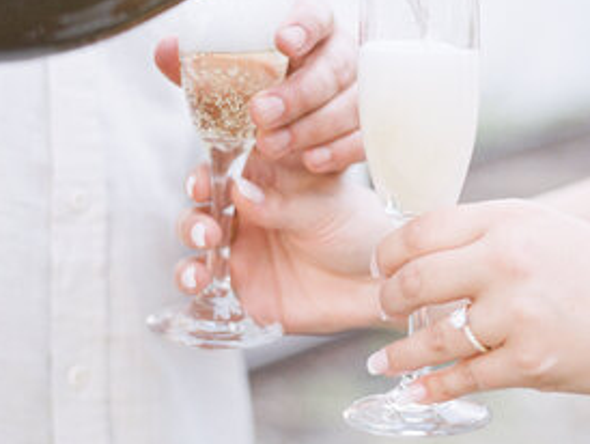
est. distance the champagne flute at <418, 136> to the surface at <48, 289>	208 millimetres
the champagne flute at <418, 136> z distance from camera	835 millimetres
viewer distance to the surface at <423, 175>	842 millimetres
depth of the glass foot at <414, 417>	823 millimetres
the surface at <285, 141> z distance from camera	860 millimetres
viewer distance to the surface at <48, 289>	921 millimetres
